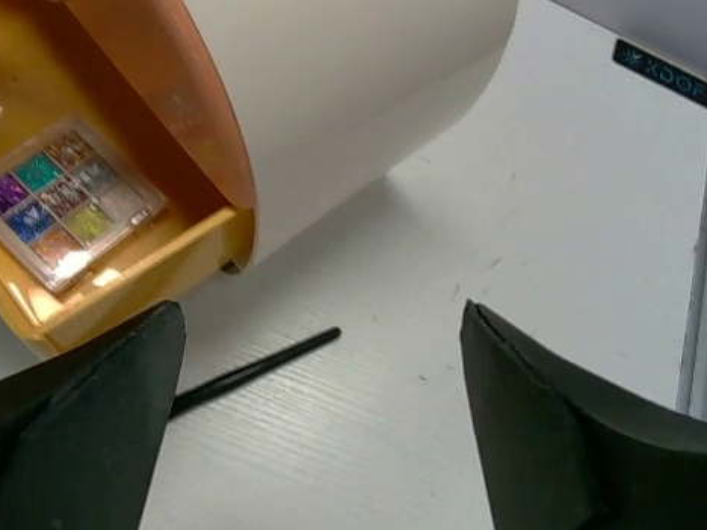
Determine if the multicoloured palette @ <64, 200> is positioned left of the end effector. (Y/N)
Y
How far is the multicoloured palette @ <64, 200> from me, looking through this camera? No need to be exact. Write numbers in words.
twenty-nine centimetres
